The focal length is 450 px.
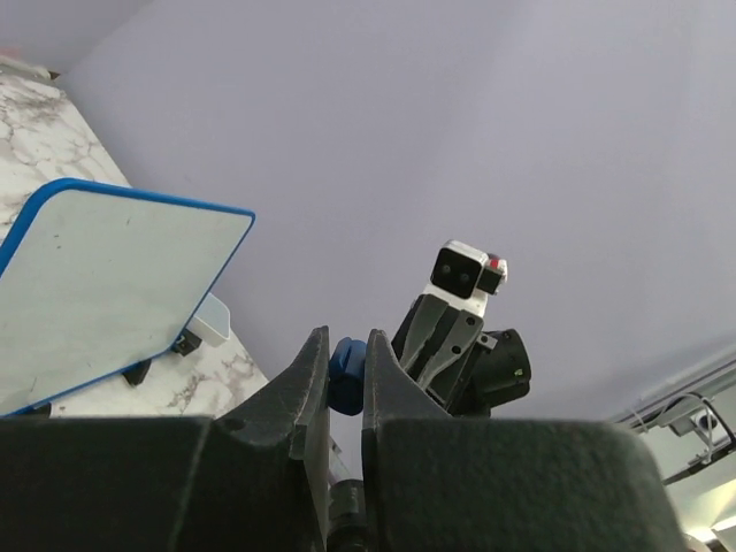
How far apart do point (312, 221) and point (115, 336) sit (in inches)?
16.48

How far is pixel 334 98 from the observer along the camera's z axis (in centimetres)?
74.0

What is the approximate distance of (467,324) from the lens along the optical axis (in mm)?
371

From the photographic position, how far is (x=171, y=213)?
0.367 meters

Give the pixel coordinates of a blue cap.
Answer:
(345, 374)

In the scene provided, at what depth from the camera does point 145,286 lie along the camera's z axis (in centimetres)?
40.7

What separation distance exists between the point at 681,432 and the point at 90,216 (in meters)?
0.925

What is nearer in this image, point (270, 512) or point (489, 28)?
point (270, 512)

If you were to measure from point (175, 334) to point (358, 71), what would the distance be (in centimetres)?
49.5

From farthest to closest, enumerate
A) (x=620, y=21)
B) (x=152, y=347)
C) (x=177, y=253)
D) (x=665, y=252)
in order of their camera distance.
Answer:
(x=665, y=252)
(x=620, y=21)
(x=152, y=347)
(x=177, y=253)

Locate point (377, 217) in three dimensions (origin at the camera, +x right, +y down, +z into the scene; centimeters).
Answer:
(1.0, -10.9, 77.3)

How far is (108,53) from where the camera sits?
2.463 ft

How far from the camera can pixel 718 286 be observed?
75.2 centimetres

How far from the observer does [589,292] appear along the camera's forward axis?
2.523ft

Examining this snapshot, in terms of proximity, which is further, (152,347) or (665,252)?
(665,252)

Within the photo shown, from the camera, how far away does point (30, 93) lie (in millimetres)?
642

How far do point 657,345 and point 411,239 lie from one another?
468mm

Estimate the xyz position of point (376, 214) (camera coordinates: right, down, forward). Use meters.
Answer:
(0.008, -0.115, 0.772)
